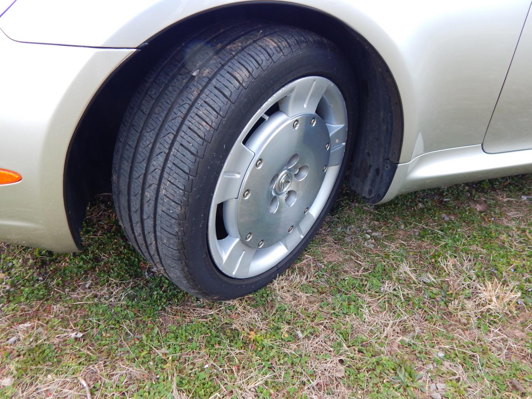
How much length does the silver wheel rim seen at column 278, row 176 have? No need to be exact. 50 cm
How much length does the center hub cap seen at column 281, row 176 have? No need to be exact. 33 cm
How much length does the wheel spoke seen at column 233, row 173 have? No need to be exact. 13 cm
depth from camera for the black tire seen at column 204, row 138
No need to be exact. 95 cm
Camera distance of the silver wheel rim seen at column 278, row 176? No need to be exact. 114 cm
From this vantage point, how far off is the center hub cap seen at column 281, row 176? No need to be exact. 115 cm
